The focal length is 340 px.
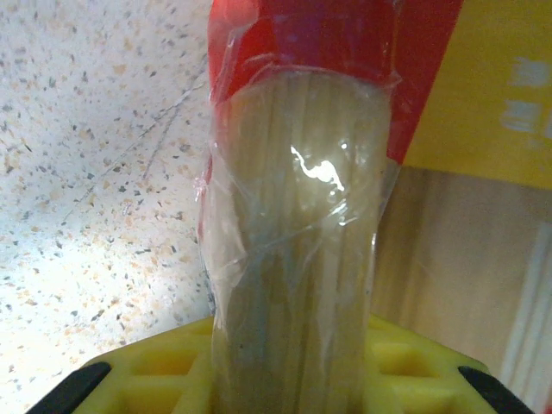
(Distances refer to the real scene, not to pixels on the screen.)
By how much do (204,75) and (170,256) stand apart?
7.3 cm

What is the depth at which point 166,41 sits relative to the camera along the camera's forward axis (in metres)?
0.129

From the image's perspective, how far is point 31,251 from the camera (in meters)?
0.139

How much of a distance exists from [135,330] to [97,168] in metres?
0.069

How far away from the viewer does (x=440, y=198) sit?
0.109m

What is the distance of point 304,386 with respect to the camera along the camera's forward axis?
0.175 ft

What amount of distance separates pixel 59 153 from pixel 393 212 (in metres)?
0.131

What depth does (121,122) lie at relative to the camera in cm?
13.3

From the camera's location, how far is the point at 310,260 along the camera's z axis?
0.055 metres

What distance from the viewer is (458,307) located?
0.114 metres

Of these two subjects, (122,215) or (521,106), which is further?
(122,215)

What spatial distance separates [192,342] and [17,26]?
0.468 ft

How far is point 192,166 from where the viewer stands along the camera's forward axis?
5.26 inches

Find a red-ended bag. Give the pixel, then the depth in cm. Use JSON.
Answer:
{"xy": [293, 216], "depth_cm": 5.5}

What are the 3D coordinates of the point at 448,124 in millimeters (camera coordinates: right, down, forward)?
(55, -26, 106)

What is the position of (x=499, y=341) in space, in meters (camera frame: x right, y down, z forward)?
(0.078, 0.047, 0.116)

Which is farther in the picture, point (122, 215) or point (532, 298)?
point (122, 215)
